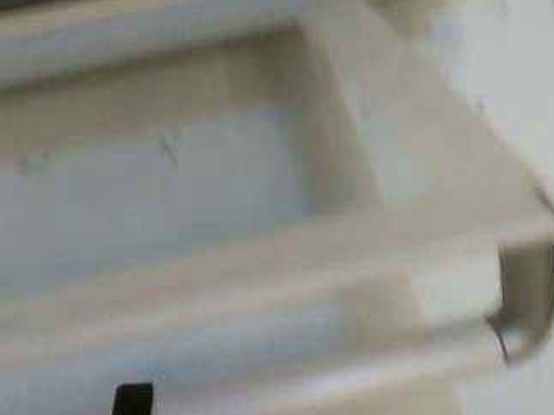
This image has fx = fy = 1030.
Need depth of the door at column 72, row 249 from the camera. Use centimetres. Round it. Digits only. 50
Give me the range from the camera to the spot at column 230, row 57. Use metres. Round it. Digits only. 0.57
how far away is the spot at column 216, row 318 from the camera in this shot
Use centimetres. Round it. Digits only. 33
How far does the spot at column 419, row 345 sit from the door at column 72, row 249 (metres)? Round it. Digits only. 0.20
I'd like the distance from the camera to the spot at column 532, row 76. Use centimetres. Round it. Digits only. 57
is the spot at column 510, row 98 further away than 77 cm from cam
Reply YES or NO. NO
